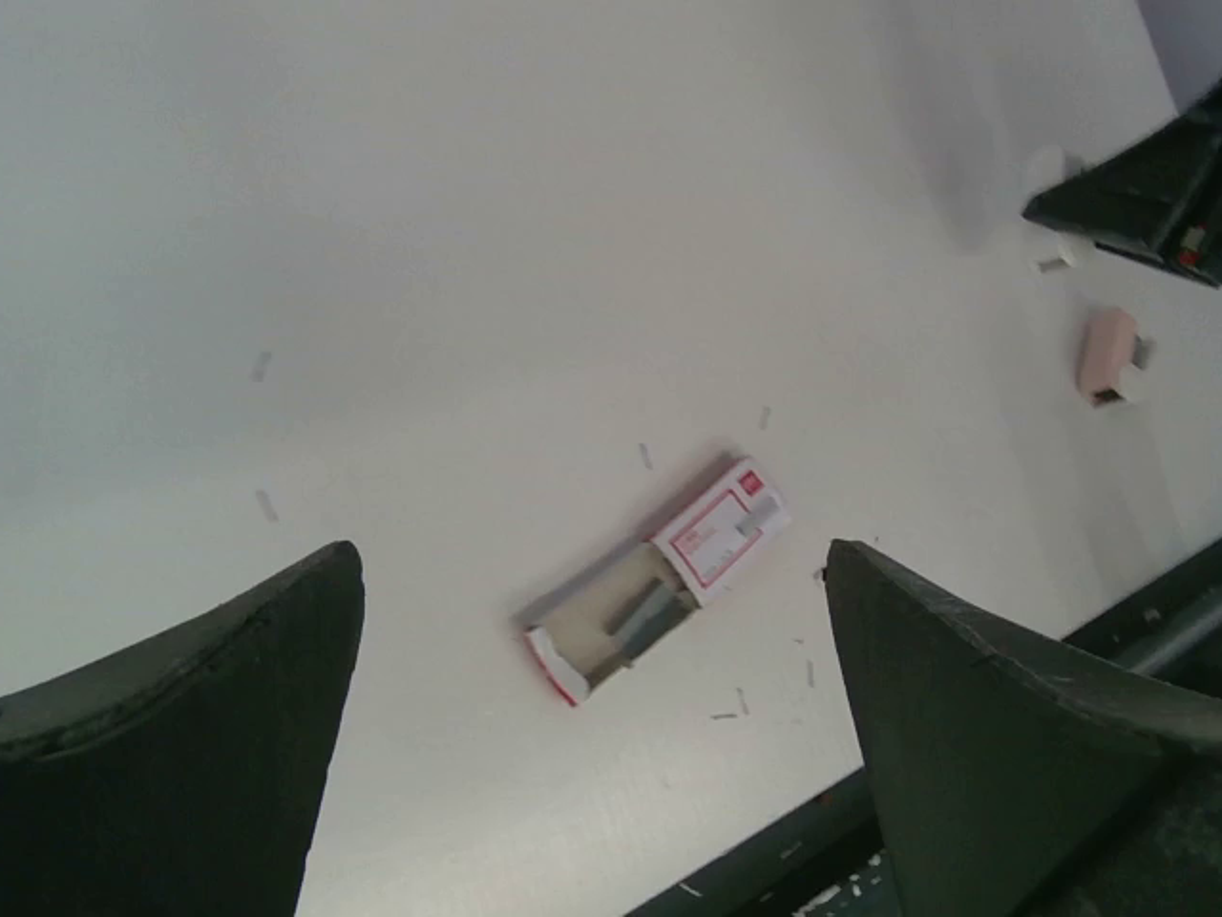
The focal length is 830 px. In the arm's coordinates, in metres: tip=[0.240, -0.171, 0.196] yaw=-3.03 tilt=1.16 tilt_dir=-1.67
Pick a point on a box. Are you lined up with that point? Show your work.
Box: pixel (657, 583)
Going straight down, the gripper lands at: (384, 610)
Offset right in the picture ~ 0.117 m
Offset up in the picture ~ 0.014 m
Picture right, in the arm's axes = (cos(yaw), sin(yaw)) = (cos(-3.03), sin(-3.03)) = (-0.994, -0.111)
Picture up, in the arm's axes = (-sin(yaw), cos(yaw)) = (0.111, -0.994)
Move = offset right * picture right + offset up * picture up = 0.117 * (-0.994, -0.111) + 0.014 * (0.111, -0.994) = (-0.115, -0.027) m
Target = tip + move = (0.240, -0.171) + (-0.115, -0.027) = (0.125, -0.198) m
Length of the move = sqrt((-0.115)**2 + (-0.027)**2) = 0.118 m
Lined up (within 0.02 m)? 0.118 >= 0.02, so no
